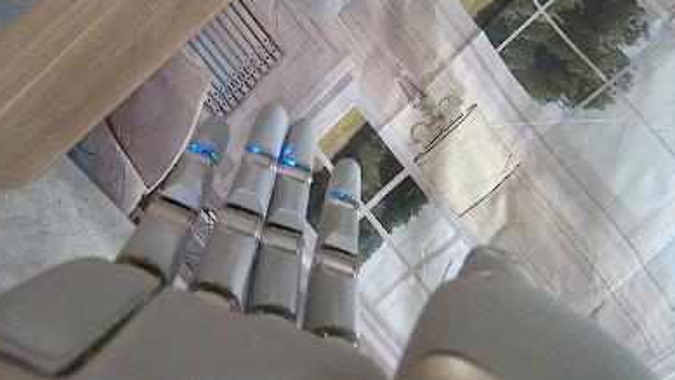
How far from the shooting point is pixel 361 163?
61.6 cm

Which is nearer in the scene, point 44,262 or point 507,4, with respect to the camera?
point 44,262

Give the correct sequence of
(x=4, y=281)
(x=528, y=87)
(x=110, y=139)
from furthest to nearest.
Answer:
1. (x=528, y=87)
2. (x=110, y=139)
3. (x=4, y=281)

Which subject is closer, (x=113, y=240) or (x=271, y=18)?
(x=271, y=18)

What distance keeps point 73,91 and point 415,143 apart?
1.526ft

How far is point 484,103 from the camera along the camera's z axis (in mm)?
603

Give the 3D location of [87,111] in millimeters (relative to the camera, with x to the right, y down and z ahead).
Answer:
(-336, -96, 489)

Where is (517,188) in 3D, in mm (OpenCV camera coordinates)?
(261, 1, 612)

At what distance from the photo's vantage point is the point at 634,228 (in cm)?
58.4

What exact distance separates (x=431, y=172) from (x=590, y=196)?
8.43 inches

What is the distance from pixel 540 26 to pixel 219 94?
46.4 cm

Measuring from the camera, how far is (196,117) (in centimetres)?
57.4

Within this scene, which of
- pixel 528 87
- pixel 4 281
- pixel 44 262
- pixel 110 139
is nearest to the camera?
pixel 4 281

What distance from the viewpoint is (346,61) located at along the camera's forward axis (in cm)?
60.0

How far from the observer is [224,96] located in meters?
0.584

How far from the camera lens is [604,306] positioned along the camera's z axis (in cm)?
59.5

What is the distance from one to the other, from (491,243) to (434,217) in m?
0.094

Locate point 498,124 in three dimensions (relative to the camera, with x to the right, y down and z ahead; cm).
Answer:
(22.9, -8.5, 60.6)

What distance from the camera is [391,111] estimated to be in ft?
2.005

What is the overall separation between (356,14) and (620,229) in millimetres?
463

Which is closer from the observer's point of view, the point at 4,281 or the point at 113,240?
the point at 4,281

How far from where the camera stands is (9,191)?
0.486 metres
